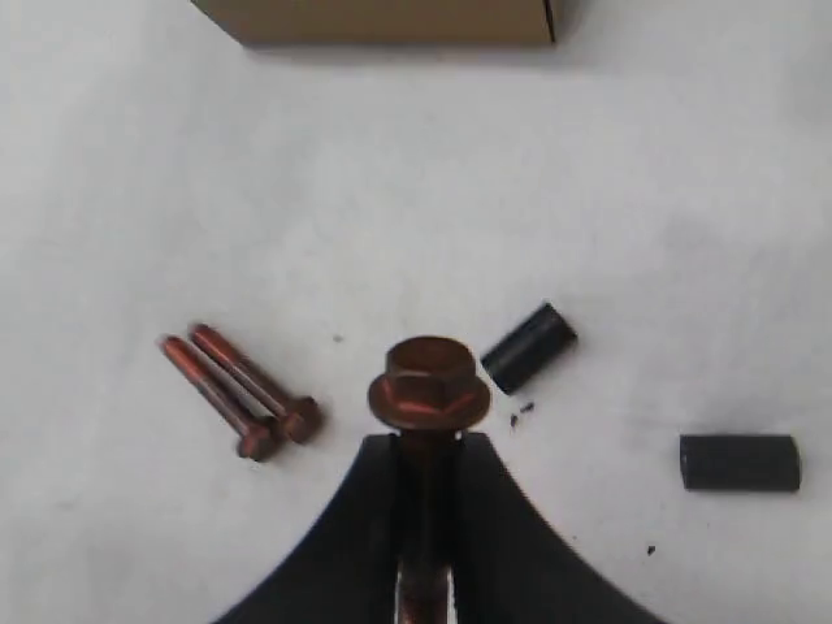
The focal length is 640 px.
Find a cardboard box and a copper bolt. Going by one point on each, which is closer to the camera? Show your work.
Cardboard box: at (255, 22), depth: about 28.5 cm
Copper bolt: at (258, 441), depth: about 25.3 cm
Comparison: 25.3 < 28.5
Closer: copper bolt
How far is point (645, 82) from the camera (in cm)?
25.0
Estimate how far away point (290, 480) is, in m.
0.266
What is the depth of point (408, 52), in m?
0.280
